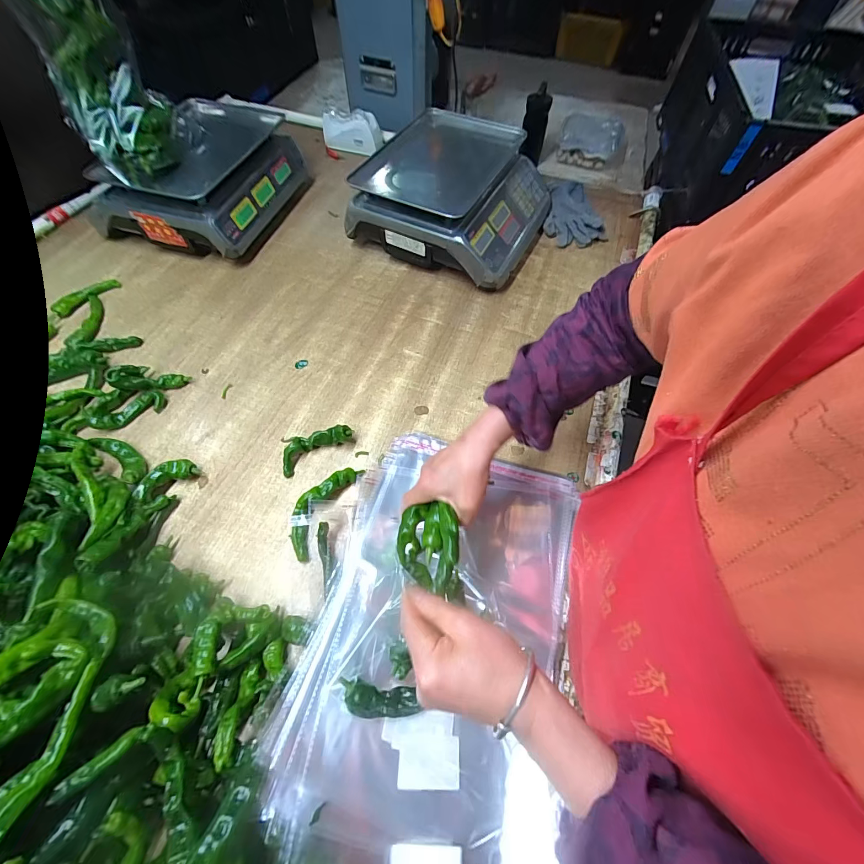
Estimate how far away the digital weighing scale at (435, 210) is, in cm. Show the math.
Endpoints: (352, 172), (537, 240)
Physical size ~ 40.6 cm
Size in pixels = sqrt((537 - 352)**2 + (240 - 172)**2) = 197 px
Focal length ~ 370 px
Depth = focal length * physical size / size in pixels = 370 * 40.6 / 197 = 76.3 cm
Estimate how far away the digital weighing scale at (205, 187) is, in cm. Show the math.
Endpoints: (88, 178), (312, 178)
Physical size ~ 47.2 cm
Size in pixels = 312 - 88 = 224 px
Depth = focal length * physical size / size in pixels = 370 * 47.2 / 224 = 78.0 cm
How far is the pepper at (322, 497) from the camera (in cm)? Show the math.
Endpoints: (354, 469), (298, 561)
Physical size ~ 14.3 cm
Size in pixels = sqrt((354 - 298)**2 + (561 - 469)**2) = 108 px
Depth = focal length * physical size / size in pixels = 370 * 14.3 / 108 = 49.0 cm
